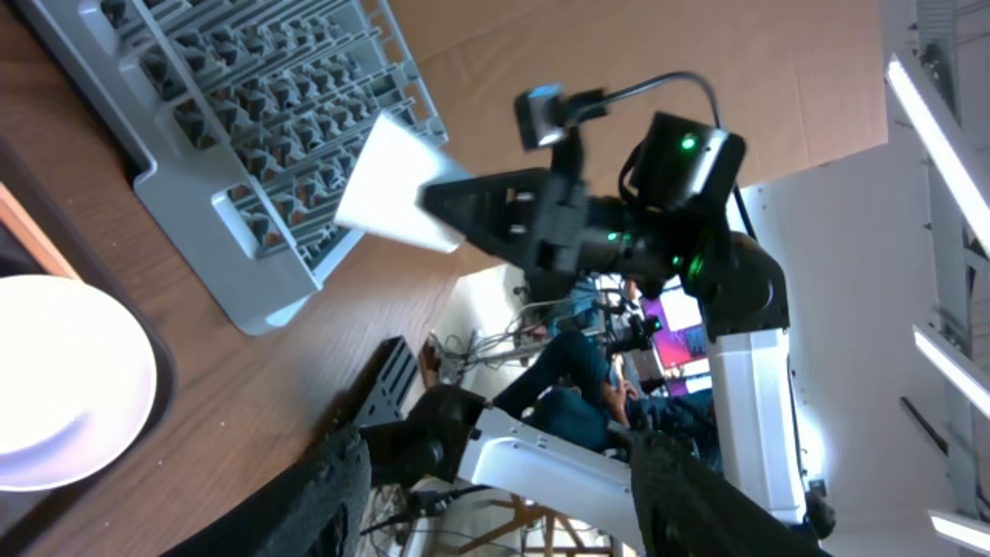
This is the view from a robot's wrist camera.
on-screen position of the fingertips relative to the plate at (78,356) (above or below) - below
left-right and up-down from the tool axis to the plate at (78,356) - left by 27.3 cm and down by 11.5 cm
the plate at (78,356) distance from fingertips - 35.6 cm
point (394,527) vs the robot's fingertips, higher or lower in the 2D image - lower
